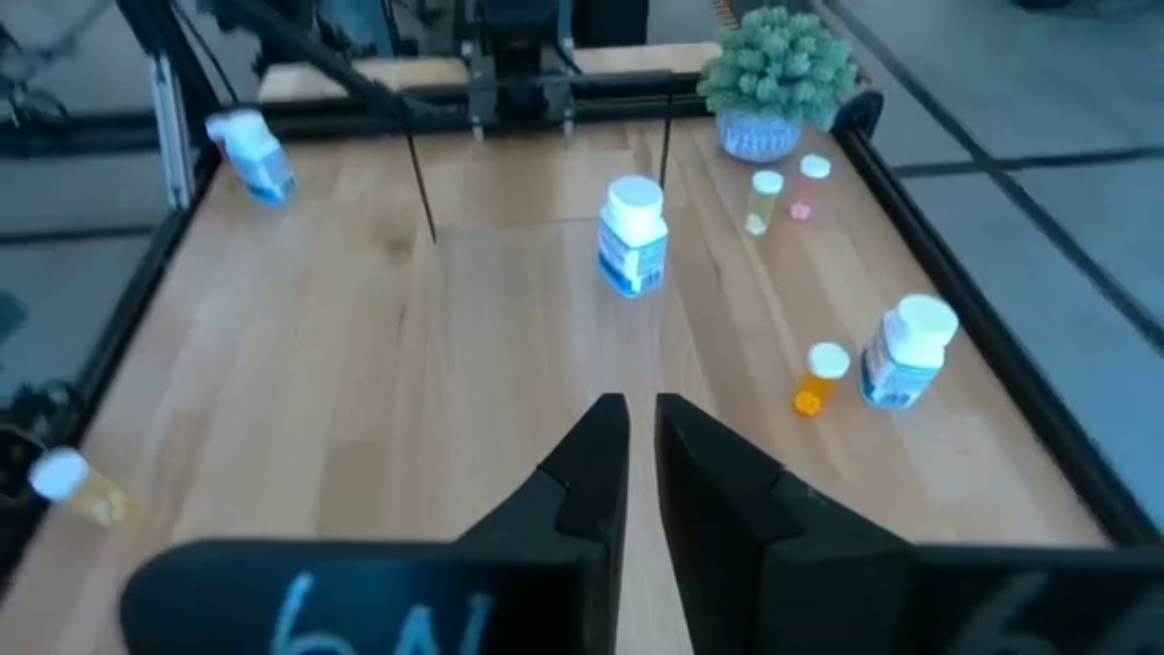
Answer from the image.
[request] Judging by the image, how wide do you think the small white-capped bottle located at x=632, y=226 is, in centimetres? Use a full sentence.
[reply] The small white-capped bottle located at x=632, y=226 is approximately 5.2 centimetres in width.
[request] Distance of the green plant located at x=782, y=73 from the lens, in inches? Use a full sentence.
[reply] Along the camera's viewing axis, the green plant located at x=782, y=73 is 22.5 inches out.
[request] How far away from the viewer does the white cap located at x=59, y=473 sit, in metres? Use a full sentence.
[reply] The camera is separated from the white cap located at x=59, y=473 by 0.359 metres.
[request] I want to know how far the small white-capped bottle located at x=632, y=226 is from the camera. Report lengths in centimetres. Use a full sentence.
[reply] The camera is separated from the small white-capped bottle located at x=632, y=226 by 42.0 centimetres.
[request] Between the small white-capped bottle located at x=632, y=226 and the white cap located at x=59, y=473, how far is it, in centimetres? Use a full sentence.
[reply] The direct distance between the white cap located at x=59, y=473 and the small white-capped bottle located at x=632, y=226 works out to 39.8 centimetres.
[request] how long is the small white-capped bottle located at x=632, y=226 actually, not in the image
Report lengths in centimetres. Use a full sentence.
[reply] Along its longest axis, the small white-capped bottle located at x=632, y=226 measures 9.1 centimetres.
